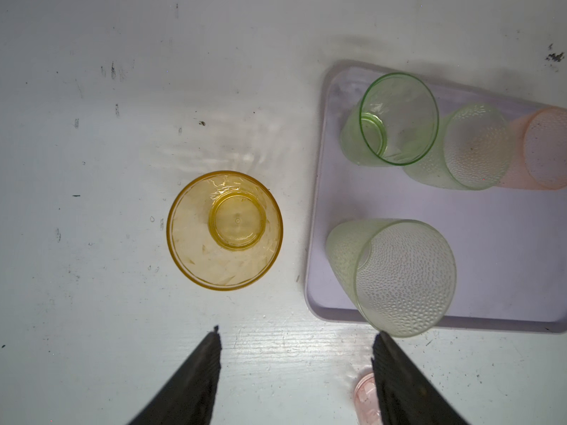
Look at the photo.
**Question:** From the wrist camera's view, if the gripper slides left, is it moving toward or away from the small frosted tumbler @ (376,279)?
**Answer:** away from

**Question:** If this photo were placed immediately to the right of another photo, would the small frosted tumbler @ (376,279) be closer to the join than to this photo's outer edge?
**Answer:** no

